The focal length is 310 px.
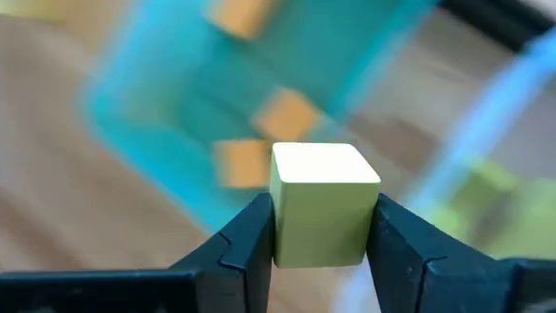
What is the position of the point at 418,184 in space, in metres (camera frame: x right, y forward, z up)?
(0.095, 0.207, -0.019)

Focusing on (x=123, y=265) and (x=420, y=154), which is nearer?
(x=420, y=154)

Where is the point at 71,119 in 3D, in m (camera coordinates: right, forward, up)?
(-0.175, 0.268, 0.032)

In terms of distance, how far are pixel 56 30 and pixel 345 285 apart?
311mm

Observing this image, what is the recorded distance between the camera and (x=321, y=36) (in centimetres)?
21.2

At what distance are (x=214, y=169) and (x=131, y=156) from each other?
74 mm

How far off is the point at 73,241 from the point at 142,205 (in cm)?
7.9

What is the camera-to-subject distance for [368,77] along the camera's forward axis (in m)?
0.21

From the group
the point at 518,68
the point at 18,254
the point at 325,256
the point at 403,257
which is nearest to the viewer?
the point at 403,257

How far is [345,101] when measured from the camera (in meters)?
0.21

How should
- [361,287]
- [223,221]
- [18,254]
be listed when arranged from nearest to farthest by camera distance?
[361,287] → [223,221] → [18,254]

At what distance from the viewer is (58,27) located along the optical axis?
26.4 cm

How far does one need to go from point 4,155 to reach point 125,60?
0.15 meters

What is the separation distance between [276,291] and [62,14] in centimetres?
28.5

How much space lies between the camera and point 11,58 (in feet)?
0.91

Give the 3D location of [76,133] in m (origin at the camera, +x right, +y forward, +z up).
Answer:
(-0.171, 0.268, 0.019)

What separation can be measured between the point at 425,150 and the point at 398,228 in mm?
147

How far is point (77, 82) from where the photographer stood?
26.4 cm

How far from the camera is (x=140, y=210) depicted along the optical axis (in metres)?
0.26

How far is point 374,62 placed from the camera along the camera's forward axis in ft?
0.67

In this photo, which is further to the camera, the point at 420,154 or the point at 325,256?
the point at 420,154

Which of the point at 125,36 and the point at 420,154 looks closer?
the point at 420,154

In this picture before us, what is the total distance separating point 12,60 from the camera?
277 mm
